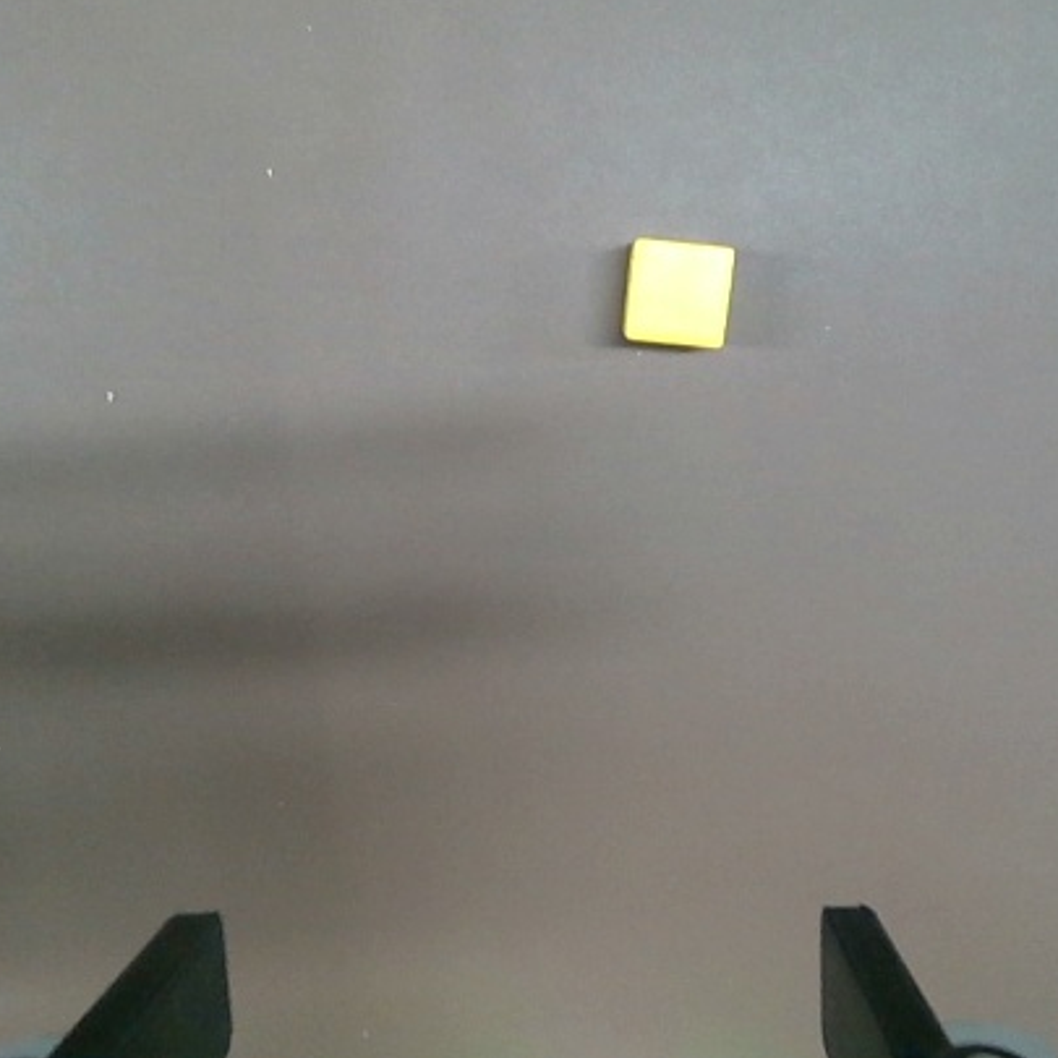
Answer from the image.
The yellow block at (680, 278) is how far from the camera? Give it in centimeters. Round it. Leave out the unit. 52
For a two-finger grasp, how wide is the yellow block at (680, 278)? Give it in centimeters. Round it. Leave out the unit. 5
